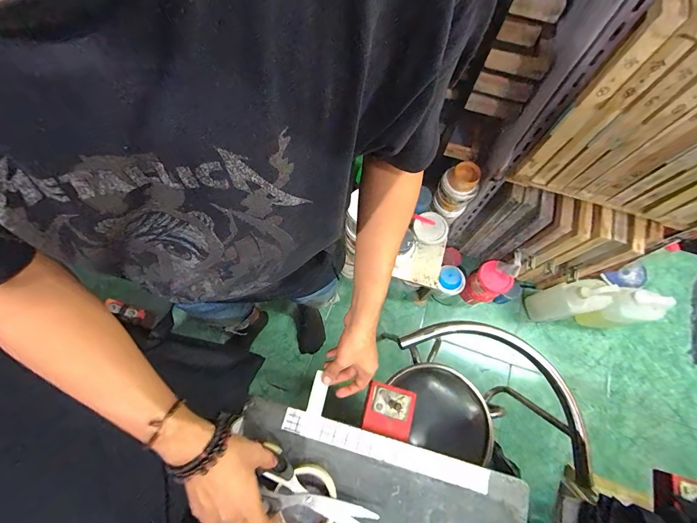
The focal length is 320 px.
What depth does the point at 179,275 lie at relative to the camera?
0.335 metres

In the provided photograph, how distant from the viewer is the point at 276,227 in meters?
0.279

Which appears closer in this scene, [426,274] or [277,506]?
[277,506]

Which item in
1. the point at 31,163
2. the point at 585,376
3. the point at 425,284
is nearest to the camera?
the point at 31,163

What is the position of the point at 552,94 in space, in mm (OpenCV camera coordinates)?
(485, -399, 766)

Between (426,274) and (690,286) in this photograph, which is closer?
(426,274)

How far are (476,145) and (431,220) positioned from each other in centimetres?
29.6

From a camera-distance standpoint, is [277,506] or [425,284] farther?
[425,284]

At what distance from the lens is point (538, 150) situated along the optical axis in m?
0.807

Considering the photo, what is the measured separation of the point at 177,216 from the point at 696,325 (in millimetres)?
2116

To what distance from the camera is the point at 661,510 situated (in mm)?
446

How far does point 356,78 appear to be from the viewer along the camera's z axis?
0.181 metres

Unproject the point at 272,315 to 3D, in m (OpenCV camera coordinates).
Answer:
(-0.339, 0.240, 1.435)

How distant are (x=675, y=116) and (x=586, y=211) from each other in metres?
0.415

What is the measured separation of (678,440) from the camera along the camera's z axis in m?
1.312

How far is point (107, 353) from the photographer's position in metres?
0.337

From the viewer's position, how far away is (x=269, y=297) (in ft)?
2.014

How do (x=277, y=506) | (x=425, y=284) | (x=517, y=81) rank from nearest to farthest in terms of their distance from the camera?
(x=277, y=506)
(x=517, y=81)
(x=425, y=284)

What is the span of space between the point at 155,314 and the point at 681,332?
204.7cm

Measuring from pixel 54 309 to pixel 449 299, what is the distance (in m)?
1.389

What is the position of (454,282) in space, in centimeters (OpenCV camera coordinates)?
(44.8, 8.7, 135.7)

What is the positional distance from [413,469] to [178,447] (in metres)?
0.337

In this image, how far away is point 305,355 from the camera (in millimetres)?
1377
